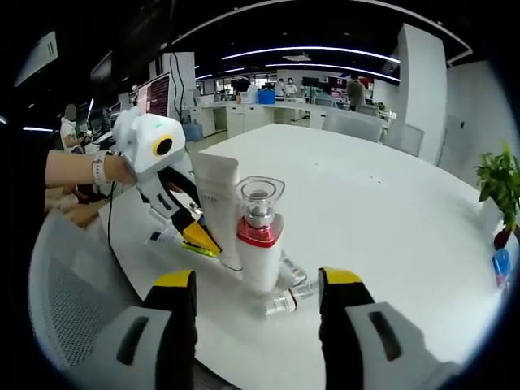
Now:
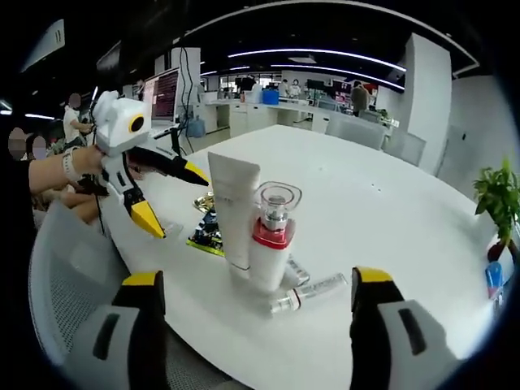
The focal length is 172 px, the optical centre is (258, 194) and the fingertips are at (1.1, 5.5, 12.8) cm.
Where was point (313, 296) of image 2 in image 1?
[310, 295]
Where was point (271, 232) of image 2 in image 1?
[256, 230]
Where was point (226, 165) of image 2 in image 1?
[209, 162]
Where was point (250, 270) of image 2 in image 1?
[243, 270]
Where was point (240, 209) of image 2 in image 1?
[223, 207]
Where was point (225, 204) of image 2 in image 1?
[209, 203]
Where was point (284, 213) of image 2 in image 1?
[268, 208]
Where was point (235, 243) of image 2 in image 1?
[223, 243]
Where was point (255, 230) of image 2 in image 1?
[240, 228]
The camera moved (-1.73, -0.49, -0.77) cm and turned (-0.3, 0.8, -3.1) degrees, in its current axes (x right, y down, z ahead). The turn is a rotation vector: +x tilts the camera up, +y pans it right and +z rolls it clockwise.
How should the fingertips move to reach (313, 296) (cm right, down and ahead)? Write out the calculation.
Match in image 1: (310, 295)
Lens distortion: too large to triangulate
Depth by eye ≈ 18.9 cm
Right of the camera ≈ 7.2 cm
Down from the camera ≈ 13.5 cm
Offset = (right, down, depth) - fingertips = (7.2, 13.5, 18.9) - (1.1, 5.5, 12.8) = (6.1, 8.0, 6.1) cm
Between the fingers? no
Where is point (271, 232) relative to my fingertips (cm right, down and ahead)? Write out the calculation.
Match in image 1: (256, 230)
Lens distortion: small
Corrected for the turn = (256, 230) rotated by (0.3, -0.8, 3.1) degrees = (252, 229)
Disparity in x = 252 - 271 = -19 px
Pixels from centre = 252 - 258 = -6 px
Depth = (focal length · move right - pixels from centre · move ahead) / disparity = (172 · (-1.73) - (-6) · (-0.77)) / (-19) = (-297.56 - 4.62) / (-19) = -302.18 / (-19) = 15.9 cm
Right of the camera = (x - centre x) · depth / focal length = (271 - 258) · 15.9 / 172 = 1.2 cm
Down from the camera = (y - centre y) · depth / focal length = (232 - 194) · 15.9 / 172 = 3.5 cm
Offset = (right, down, depth) - fingertips = (1.2, 3.5, 15.9) - (1.1, 5.5, 12.8) = (0.1, -2.0, 3.1) cm
Between the fingers? no
